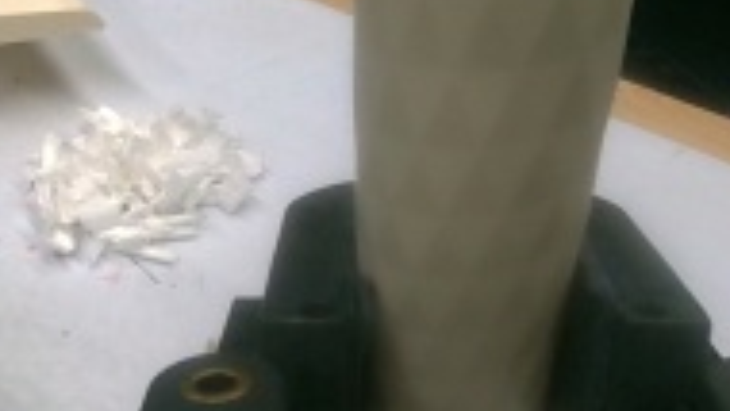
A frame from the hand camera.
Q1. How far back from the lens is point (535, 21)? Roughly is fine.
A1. about 6 centimeters

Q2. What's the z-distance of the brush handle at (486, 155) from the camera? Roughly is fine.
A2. about 7 centimeters

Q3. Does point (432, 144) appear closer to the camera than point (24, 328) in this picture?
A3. yes

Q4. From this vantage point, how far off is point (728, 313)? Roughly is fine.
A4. about 37 centimeters

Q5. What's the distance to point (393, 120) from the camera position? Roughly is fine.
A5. about 7 centimeters

